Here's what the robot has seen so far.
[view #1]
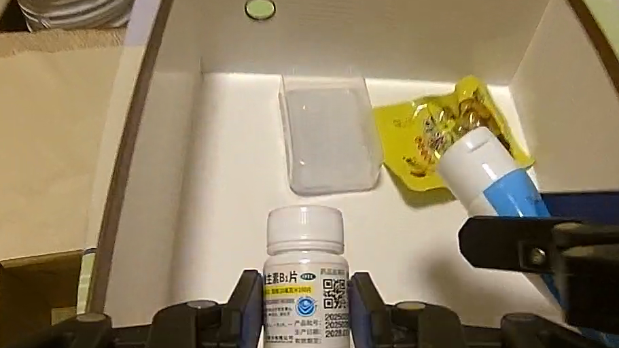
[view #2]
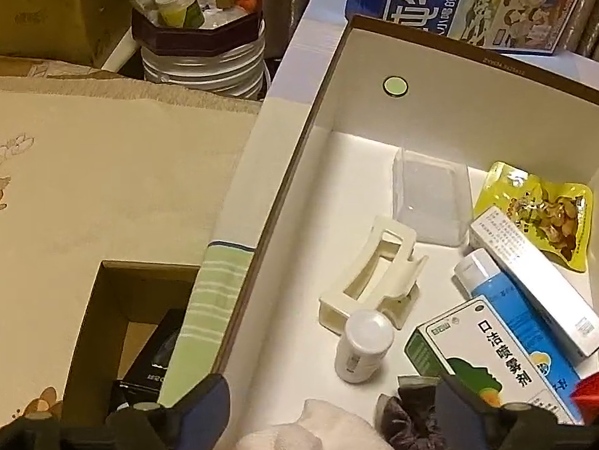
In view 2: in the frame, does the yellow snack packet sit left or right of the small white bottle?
Right
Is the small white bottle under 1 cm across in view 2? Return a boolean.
False
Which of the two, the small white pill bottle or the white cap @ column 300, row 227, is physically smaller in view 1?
The white cap
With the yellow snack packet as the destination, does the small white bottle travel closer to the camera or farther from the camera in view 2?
Farther
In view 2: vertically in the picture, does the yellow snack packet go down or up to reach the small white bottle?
Down
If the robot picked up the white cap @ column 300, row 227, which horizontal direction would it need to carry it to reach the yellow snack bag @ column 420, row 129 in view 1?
Right
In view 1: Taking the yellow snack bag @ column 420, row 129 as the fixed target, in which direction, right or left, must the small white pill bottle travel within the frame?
Right
